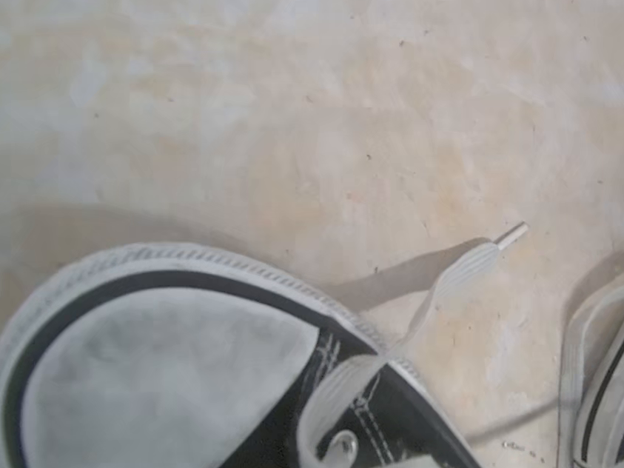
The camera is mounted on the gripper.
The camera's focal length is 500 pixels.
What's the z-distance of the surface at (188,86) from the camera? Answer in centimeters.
16.9 centimeters.

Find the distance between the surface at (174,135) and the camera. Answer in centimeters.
16.6 centimeters.

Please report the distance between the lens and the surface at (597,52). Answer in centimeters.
21.0 centimeters.

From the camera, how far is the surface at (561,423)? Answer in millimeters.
179 millimeters.

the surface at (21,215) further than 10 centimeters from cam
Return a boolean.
True

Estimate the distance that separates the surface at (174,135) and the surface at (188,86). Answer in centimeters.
1.6 centimeters.

